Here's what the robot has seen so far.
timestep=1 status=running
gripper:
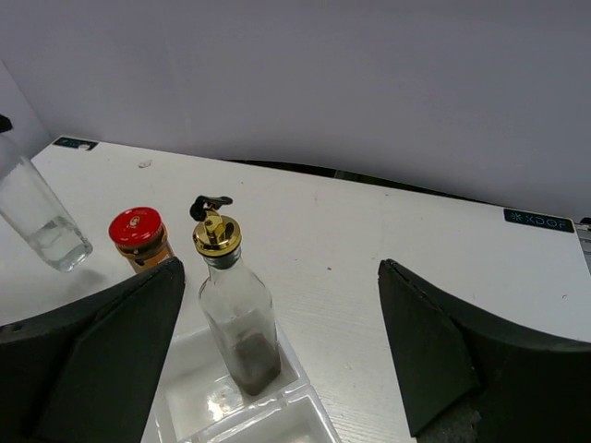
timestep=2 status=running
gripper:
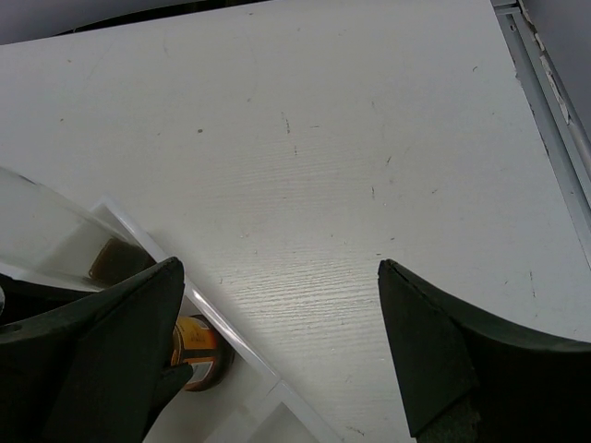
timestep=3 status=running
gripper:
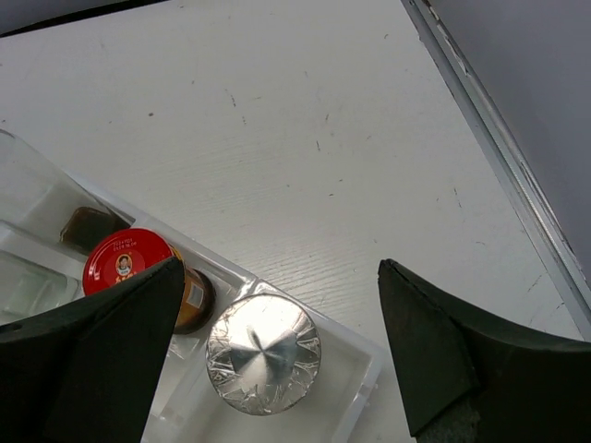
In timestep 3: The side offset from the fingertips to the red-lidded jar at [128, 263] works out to 11.3 centimetres to the left.
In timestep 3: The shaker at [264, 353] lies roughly 8.3 centimetres from the fingertips.
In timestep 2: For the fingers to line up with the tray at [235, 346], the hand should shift 4.0 centimetres to the left.
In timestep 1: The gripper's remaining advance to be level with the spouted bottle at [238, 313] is 5.9 centimetres.
